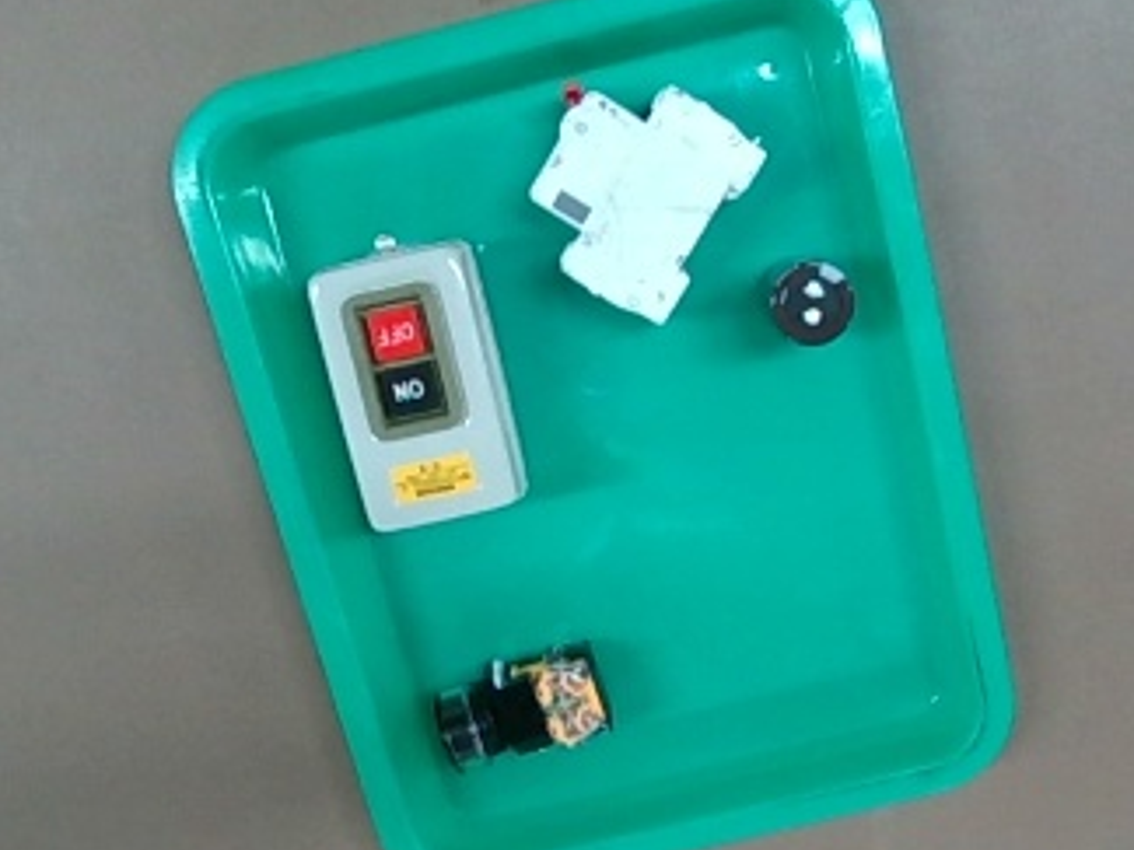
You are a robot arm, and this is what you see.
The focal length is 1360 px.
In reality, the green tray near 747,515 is 263 millimeters wide.
